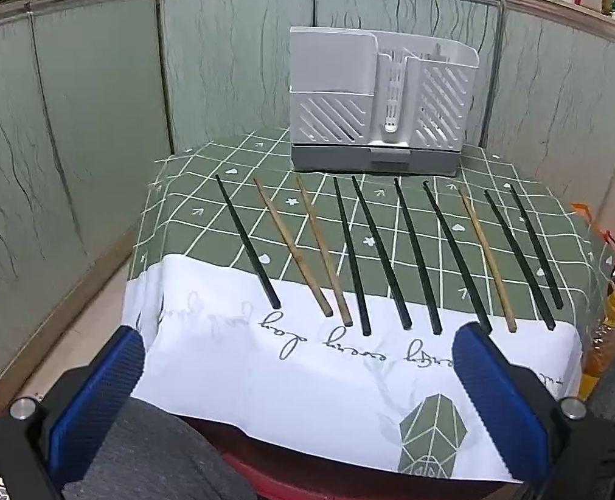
<question>How far away does the spot at (514, 389) sit from the point where this was shot in m?</question>
<answer>0.075 m.</answer>
<question>Compute the depth of the spot at (297, 447) in camera coordinates. Use m.</question>
<answer>0.244 m.</answer>
<question>Camera-to-spot at (59, 449) range in m?</question>
<answer>0.057 m.</answer>
<question>Which one's further back, the spot at (432, 126) or the spot at (113, 142)?</question>
<answer>The spot at (113, 142).</answer>
<question>Looking at this photo, what's the depth of the spot at (239, 55) in m?</question>
<answer>0.880 m.</answer>
<question>How much distance separates the camera from the spot at (161, 98) in m?</question>
<answer>0.992 m.</answer>
